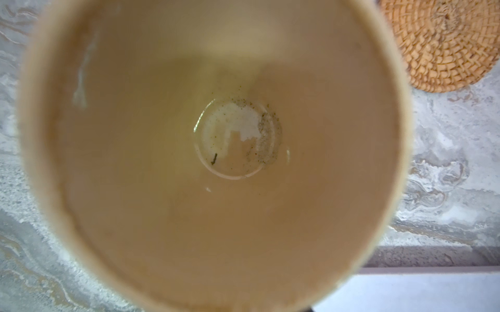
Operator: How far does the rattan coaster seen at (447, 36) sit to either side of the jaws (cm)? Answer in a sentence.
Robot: Measured sideways from the fingers, the position of the rattan coaster seen at (447, 36) is 15.2 centimetres right.
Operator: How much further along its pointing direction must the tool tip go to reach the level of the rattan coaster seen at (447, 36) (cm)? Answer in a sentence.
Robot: The gripper's remaining advance to be level with the rattan coaster seen at (447, 36) is 9.4 centimetres.
